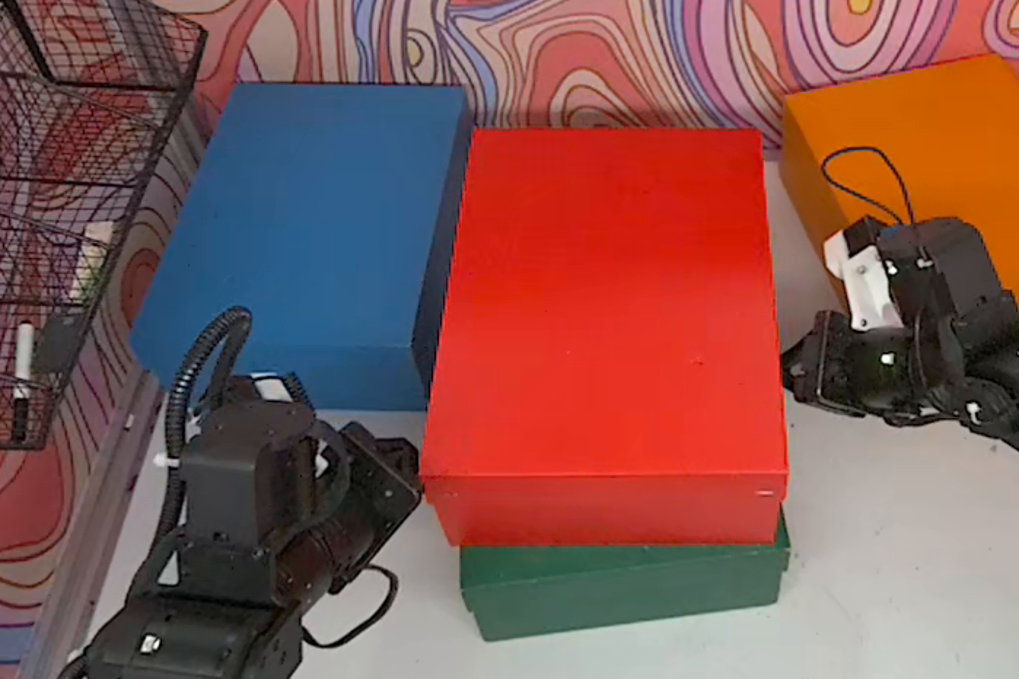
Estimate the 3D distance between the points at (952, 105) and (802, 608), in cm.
54.5
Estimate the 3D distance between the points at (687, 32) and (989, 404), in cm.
64.1
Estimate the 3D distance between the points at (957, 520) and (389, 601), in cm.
51.6
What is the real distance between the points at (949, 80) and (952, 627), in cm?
57.4
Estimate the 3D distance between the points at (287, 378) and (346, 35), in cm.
59.8
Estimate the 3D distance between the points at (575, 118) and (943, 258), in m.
0.658
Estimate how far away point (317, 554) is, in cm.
59.9
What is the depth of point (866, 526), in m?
0.955
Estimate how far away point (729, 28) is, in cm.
114.8
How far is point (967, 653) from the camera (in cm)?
87.5
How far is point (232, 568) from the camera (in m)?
0.542
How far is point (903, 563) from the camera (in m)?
0.923
